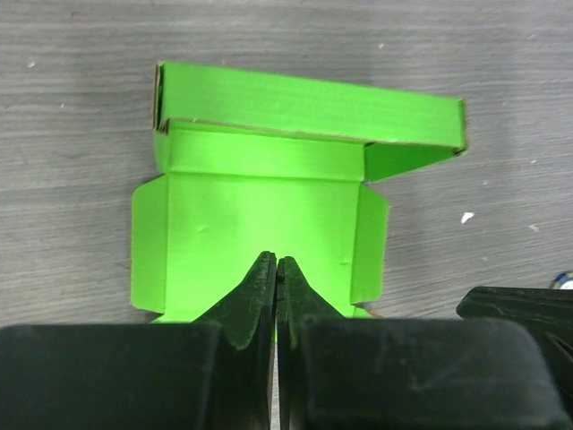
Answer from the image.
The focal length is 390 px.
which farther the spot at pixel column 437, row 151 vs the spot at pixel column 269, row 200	The spot at pixel column 269, row 200.
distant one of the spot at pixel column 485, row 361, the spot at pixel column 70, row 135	The spot at pixel column 70, row 135.
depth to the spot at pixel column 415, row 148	19 centimeters.
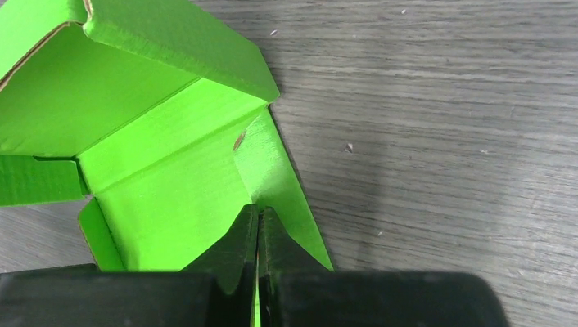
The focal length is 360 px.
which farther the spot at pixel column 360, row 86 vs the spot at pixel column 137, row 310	The spot at pixel column 360, row 86.
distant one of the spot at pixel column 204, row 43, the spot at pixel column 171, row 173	The spot at pixel column 171, row 173.
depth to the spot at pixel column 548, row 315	12 centimeters.
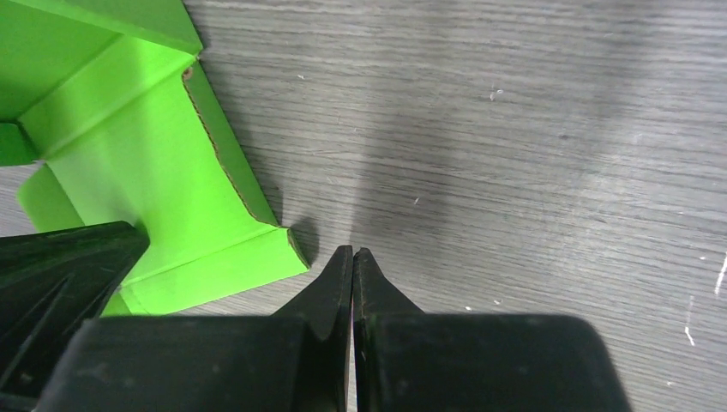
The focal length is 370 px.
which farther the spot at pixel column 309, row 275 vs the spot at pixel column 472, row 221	The spot at pixel column 309, row 275.
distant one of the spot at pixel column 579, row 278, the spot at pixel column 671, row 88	The spot at pixel column 579, row 278.
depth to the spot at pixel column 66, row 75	17 centimeters.
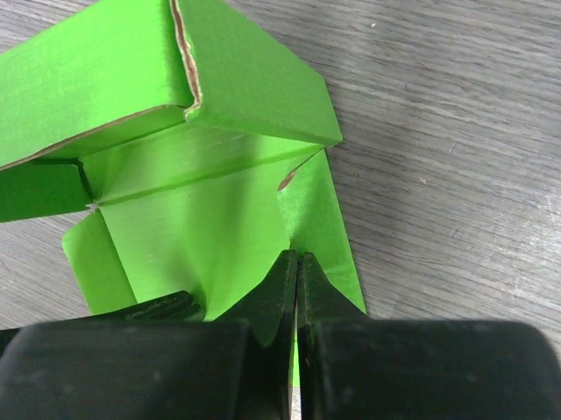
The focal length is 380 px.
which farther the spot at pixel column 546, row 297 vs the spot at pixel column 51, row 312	The spot at pixel column 51, row 312.
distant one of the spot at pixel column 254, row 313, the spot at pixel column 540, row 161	The spot at pixel column 540, row 161.
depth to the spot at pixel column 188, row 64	7 centimeters.
